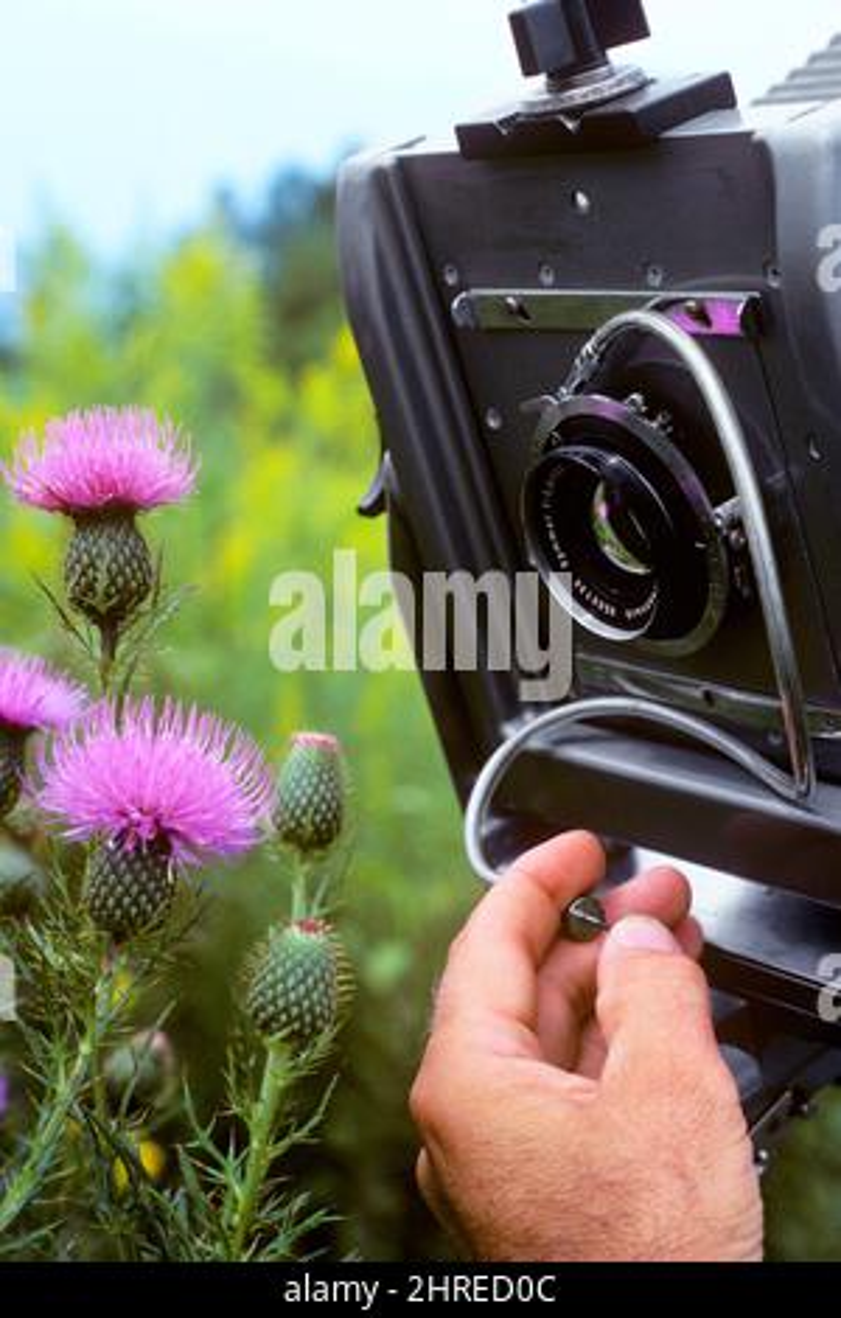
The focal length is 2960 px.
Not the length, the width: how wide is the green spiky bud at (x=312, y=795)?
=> 1.6 cm.
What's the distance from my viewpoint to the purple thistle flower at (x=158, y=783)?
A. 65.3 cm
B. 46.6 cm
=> A
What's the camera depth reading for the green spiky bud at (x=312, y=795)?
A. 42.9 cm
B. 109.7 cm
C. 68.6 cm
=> C
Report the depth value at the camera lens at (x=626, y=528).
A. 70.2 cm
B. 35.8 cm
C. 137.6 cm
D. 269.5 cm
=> A
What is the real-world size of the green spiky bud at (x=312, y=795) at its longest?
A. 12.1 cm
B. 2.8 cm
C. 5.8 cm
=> B
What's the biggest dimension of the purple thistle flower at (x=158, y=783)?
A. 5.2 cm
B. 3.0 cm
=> A
